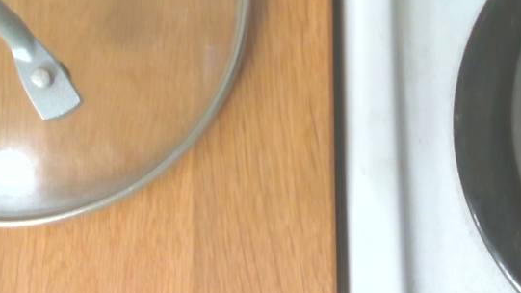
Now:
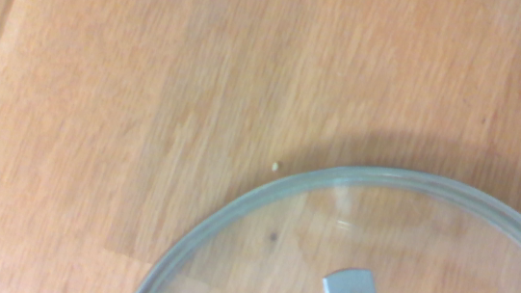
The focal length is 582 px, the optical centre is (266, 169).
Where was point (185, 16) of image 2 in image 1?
out of view
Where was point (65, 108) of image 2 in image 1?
out of view
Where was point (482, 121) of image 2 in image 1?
out of view
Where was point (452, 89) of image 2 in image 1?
out of view
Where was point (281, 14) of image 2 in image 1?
out of view
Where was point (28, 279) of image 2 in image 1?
out of view
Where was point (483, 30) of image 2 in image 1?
out of view
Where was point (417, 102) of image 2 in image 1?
out of view
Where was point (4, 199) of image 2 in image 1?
out of view
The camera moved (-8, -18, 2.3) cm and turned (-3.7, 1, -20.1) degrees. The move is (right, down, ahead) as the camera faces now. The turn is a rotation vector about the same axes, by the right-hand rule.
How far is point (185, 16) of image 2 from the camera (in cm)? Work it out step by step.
In image 1: out of view, so can't triangulate
Depth by eye: about 18.3 cm
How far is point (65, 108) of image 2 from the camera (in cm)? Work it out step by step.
In image 1: out of view, so can't triangulate
Depth by eye: about 18.1 cm
